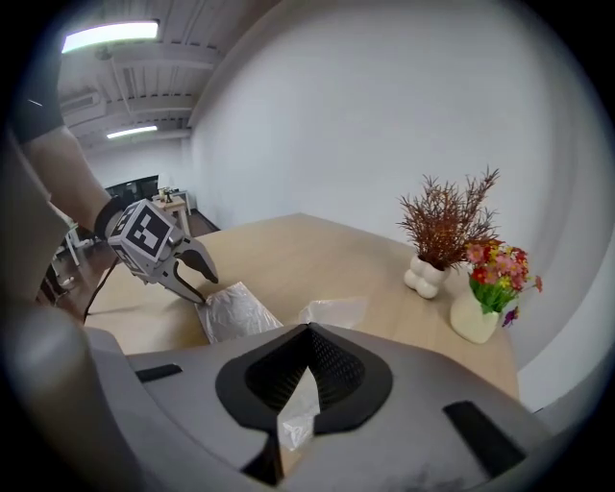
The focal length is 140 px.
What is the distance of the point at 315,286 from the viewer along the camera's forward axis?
1.054 ft

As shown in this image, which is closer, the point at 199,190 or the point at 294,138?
the point at 294,138

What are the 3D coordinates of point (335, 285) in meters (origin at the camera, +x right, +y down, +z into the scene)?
(0.061, 0.086, 0.327)

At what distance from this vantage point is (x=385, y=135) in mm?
477

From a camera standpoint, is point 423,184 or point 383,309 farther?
point 423,184

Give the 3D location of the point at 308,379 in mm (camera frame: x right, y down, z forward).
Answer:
(0, 170, 152)

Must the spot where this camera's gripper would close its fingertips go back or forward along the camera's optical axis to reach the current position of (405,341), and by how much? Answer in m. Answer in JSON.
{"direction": "forward", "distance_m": 0.090}

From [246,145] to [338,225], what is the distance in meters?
1.152

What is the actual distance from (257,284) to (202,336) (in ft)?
0.502

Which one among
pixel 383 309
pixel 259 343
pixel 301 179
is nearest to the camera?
pixel 259 343

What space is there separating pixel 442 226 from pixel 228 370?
1.129 ft

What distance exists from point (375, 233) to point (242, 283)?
1.987ft

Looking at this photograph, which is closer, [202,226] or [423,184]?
[423,184]

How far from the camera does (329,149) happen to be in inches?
26.01

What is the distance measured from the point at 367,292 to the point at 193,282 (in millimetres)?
406

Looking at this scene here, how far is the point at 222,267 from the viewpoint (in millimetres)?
352

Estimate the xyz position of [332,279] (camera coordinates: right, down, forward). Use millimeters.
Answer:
(58, 74, 348)

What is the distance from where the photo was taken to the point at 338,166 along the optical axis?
0.664m

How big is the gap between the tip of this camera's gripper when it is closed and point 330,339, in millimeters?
35

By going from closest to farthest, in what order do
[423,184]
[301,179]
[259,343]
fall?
[259,343] < [423,184] < [301,179]

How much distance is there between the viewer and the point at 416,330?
0.214 meters

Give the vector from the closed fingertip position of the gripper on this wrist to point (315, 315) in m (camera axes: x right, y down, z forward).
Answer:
(0.019, 0.068, 0.143)

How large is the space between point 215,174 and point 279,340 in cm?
242.9

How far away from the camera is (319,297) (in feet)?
0.961

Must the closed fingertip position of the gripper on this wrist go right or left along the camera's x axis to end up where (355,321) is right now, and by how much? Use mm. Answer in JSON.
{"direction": "right", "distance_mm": 89}

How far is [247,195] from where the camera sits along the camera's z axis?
1323 millimetres

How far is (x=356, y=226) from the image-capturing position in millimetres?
719
